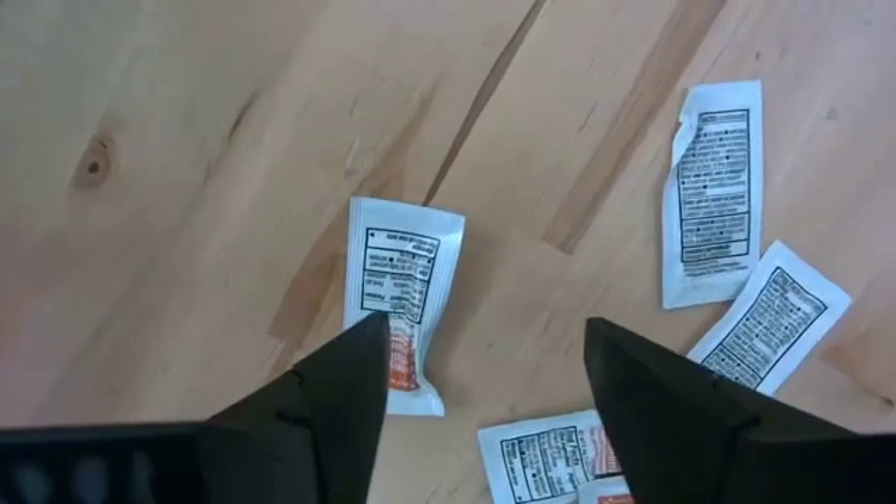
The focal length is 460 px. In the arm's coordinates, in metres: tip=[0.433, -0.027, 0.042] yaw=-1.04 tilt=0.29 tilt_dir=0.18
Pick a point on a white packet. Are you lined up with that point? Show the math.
White packet: pixel (406, 237)
Going straight down, the gripper lands at: (477, 314)
Offset right in the image ≈ -0.021 m
Offset up in the image ≈ 0.023 m
Image right, in the arm's axes = (cos(yaw), sin(yaw)) = (cos(-1.04), sin(-1.04)) = (0.506, -0.862)
Image up, in the arm's axes = (-sin(yaw), cos(yaw)) = (0.862, 0.506)
Move = offset right × image right + offset up × image up = -0.021 × (0.506, -0.862) + 0.023 × (0.862, 0.506) = (0.009, 0.030) m
New position = tip + move = (0.433, -0.027) + (0.009, 0.030) = (0.442, 0.003) m
Length of the move = √(0.009² + 0.030²) = 0.031 m
Lined up (within 0.02 m)? 0.031 ≥ 0.02, so no
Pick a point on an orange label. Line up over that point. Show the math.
Orange label: pixel (402, 366)
Going straight down, the gripper lands at: (477, 314)
Offset right in the image ≈ -0.023 m
Offset up in the image ≈ -0.015 m
Image right, in the arm's axes = (cos(yaw), sin(yaw)) = (cos(-1.04), sin(-1.04)) = (0.506, -0.862)
Image up, in the arm's axes = (-sin(yaw), cos(yaw)) = (0.862, 0.506)
Move = offset right × image right + offset up × image up = -0.023 × (0.506, -0.862) + (-0.015) × (0.862, 0.506) = (-0.025, 0.012) m
New position = tip + move = (0.433, -0.027) + (-0.025, 0.012) = (0.408, -0.015) m
Length of the move = √((-0.025)² + 0.012²) = 0.028 m
Lined up already (within 0.02 m)? 0.028 ≥ 0.02, so no
